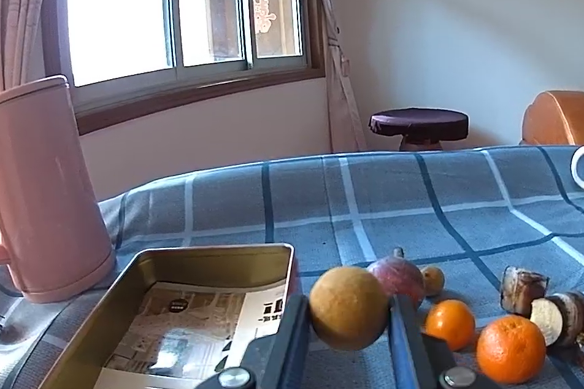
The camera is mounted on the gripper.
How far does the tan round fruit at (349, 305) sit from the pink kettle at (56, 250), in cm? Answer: 36.2
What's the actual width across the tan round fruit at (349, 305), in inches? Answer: 0.9
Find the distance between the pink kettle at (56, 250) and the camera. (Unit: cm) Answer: 30.4
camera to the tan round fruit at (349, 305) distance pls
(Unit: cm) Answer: 10.8
